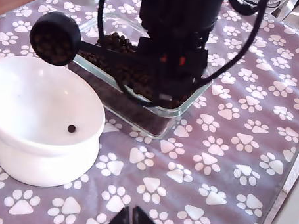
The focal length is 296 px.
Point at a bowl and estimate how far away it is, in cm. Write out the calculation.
Pixel: (31, 102)
Opposite edges: (18, 56), (69, 182)
Apparent size = sqrt((69 - 18)**2 + (182 - 56)**2) = 136 px
Physical size ~ 14.6 cm
Depth = focal length * physical size / apparent size = 296 * 14.6 / 136 = 31.8 cm
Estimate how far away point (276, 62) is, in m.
0.522
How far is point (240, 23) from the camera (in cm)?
58.5
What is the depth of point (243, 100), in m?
0.450
